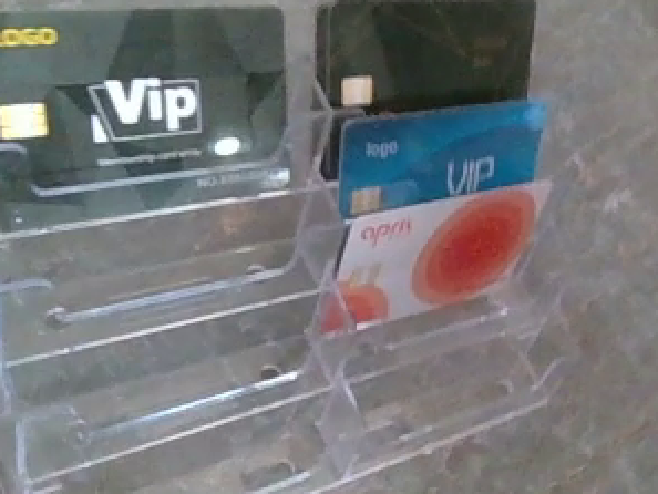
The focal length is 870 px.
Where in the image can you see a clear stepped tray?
[160,408]

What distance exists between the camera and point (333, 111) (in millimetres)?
269

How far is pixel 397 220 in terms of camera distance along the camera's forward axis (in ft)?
0.900

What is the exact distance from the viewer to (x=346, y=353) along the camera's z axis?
29.7cm

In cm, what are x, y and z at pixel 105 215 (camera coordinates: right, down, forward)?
(-6.0, -0.8, 24.6)

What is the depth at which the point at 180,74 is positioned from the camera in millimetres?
247

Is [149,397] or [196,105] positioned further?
[149,397]

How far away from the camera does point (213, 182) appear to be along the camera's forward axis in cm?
26.0

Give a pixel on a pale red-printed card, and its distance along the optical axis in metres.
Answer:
(448, 251), 0.301 metres

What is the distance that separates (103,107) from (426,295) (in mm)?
132

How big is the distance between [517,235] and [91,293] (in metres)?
0.148

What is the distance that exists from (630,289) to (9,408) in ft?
0.895

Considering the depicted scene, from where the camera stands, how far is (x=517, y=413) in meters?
0.334

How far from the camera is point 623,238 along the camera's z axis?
0.421m

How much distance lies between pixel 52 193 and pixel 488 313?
191 millimetres

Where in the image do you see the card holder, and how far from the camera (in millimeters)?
(191, 373), 301 millimeters

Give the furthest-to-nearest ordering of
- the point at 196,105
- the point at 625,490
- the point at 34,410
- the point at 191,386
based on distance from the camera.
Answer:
the point at 625,490
the point at 191,386
the point at 34,410
the point at 196,105

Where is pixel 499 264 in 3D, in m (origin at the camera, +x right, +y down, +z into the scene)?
(0.064, 0.007, 0.324)

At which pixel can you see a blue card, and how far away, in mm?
(448,153), 290 mm

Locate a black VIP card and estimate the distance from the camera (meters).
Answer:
[138, 100], 0.243 meters

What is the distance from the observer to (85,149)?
238 millimetres

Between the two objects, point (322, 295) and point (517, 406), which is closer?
point (322, 295)
